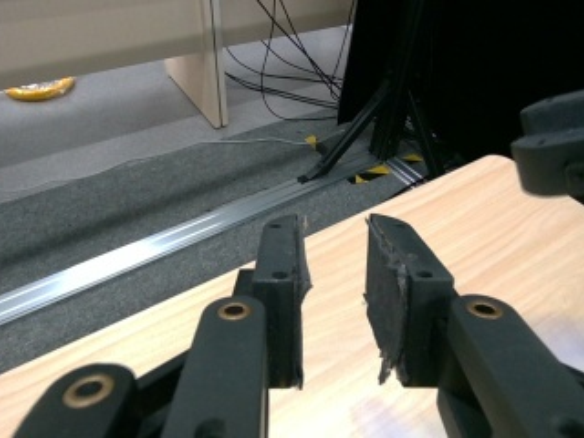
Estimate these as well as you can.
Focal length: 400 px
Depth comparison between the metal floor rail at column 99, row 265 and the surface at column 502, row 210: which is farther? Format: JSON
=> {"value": "metal floor rail at column 99, row 265"}
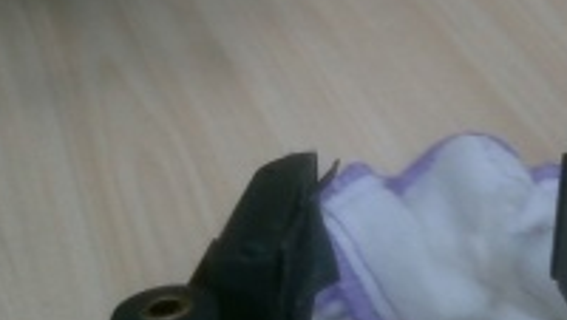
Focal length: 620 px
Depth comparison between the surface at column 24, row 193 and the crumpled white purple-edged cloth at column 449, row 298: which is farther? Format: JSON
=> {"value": "surface at column 24, row 193"}
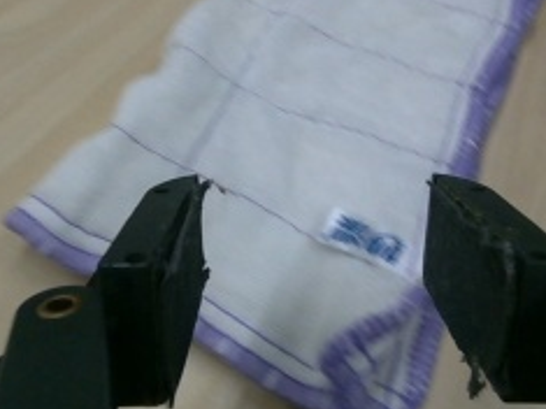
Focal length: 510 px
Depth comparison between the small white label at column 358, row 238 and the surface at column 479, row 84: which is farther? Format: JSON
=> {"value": "surface at column 479, row 84"}
